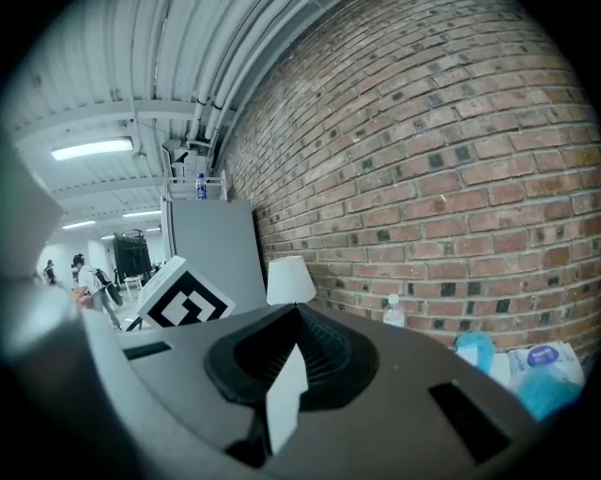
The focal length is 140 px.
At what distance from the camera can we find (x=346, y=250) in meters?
0.512

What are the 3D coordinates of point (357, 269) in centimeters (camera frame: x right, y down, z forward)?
(21.4, 12.5, 48.7)

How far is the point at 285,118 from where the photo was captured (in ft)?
2.137

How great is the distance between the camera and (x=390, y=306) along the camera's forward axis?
13.93 inches

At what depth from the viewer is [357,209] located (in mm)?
458

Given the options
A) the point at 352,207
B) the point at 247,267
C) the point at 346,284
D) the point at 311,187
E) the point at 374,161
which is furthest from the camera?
the point at 247,267

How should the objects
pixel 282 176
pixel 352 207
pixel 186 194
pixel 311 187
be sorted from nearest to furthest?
pixel 352 207, pixel 311 187, pixel 282 176, pixel 186 194

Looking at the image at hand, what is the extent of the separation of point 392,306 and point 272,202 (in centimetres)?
77.1

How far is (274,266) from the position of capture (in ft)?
1.856

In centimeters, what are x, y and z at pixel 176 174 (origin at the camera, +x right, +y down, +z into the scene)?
(-208.6, -103.4, 187.0)

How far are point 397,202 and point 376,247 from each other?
0.153 metres

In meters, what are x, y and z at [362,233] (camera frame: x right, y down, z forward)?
(0.215, -0.005, 0.459)

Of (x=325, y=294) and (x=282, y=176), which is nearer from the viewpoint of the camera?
(x=325, y=294)

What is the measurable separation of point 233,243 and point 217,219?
170 mm

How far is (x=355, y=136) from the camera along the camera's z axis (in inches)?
16.30

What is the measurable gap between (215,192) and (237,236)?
0.982m

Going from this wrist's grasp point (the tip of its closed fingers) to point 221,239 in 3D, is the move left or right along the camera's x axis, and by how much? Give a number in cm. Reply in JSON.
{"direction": "left", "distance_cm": 44.8}

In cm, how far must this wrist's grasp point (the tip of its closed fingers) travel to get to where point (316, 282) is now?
57.4

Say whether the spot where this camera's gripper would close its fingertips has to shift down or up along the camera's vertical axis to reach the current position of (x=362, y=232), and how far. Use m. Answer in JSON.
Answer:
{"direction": "up", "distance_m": 0.061}

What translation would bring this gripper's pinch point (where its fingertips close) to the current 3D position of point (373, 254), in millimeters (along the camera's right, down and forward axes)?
(254, 11, 330)

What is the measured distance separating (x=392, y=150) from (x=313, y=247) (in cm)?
48.0

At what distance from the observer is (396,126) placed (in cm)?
31.0

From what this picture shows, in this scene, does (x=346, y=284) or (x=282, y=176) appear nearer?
(x=346, y=284)

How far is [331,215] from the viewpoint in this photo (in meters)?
0.540

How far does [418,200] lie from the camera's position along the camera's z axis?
31.6 cm

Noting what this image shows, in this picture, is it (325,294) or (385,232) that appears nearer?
(385,232)

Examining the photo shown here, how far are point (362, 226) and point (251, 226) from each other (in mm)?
704
